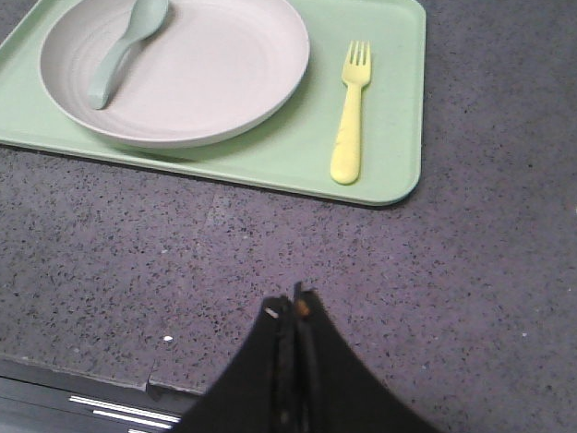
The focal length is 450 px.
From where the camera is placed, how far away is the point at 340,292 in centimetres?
29.5

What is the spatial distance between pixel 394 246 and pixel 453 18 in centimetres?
27.8

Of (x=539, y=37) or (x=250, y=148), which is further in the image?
(x=539, y=37)

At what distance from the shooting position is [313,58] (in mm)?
419

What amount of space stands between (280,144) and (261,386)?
0.981ft

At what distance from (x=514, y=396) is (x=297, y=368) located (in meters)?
0.223

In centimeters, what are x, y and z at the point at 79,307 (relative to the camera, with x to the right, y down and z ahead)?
(-13.0, 5.7, 28.5)

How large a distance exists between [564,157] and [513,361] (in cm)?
17.9

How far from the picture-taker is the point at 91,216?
32.1cm

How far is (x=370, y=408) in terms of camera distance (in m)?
0.068

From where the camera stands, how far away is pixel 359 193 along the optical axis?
1.094 ft

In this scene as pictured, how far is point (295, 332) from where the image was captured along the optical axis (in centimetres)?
9.4

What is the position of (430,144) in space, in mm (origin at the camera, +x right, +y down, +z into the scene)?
(114, -58, 366)

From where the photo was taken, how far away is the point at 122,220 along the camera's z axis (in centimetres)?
32.0

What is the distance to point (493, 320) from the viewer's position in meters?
0.288

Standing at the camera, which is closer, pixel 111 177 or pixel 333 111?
pixel 111 177

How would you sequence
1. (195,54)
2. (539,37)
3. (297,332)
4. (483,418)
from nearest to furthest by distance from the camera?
(297,332) < (483,418) < (195,54) < (539,37)

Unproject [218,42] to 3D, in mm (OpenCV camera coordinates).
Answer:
(-66, -164, 427)

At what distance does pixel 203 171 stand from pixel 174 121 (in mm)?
68

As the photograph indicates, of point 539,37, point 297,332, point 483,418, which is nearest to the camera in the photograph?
point 297,332

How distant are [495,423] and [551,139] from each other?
0.232 meters

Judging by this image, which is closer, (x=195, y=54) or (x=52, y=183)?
(x=52, y=183)

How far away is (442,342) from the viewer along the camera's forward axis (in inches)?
11.00
